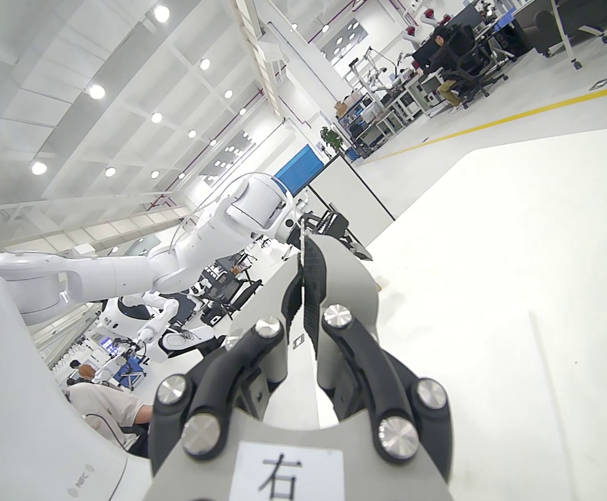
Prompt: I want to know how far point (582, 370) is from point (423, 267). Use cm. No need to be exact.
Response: 28 centimeters

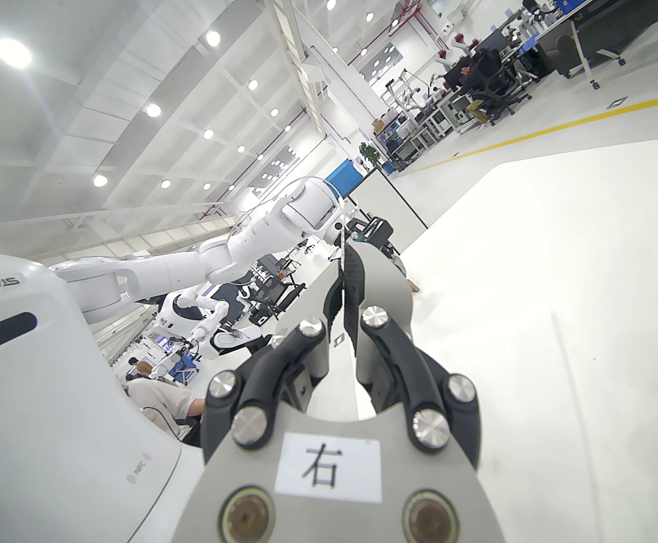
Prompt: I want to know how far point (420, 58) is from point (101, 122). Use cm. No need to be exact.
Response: 653 centimeters

